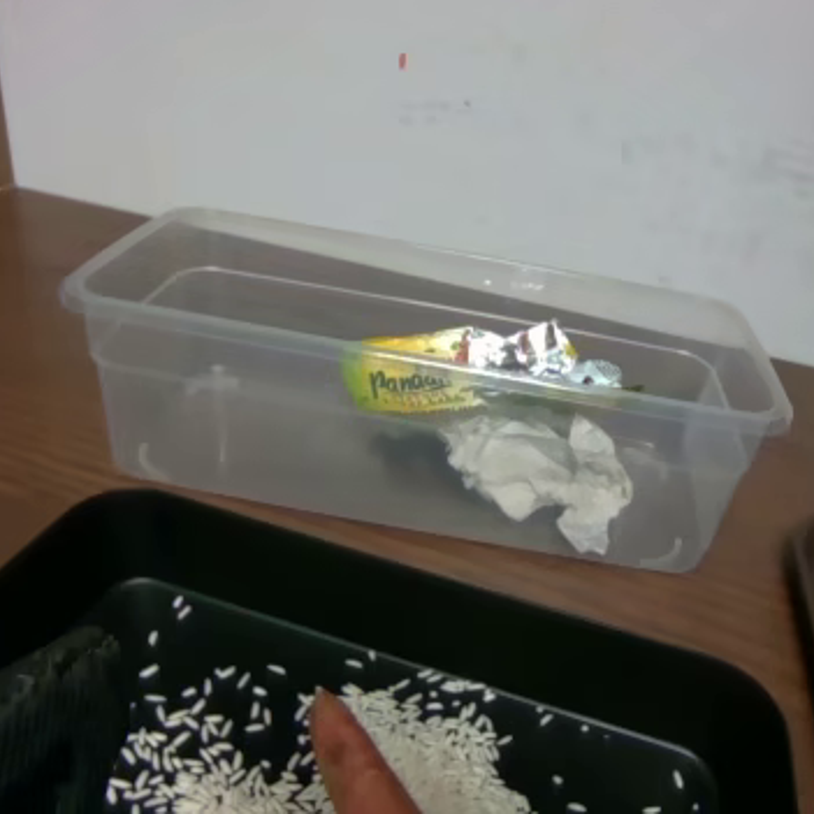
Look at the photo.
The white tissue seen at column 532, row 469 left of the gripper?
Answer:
nope
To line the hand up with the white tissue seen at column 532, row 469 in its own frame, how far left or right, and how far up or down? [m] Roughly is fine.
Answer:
0.02 meters to the right; 0.10 meters down
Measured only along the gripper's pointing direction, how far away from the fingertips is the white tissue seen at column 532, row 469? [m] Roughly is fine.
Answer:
0.21 meters
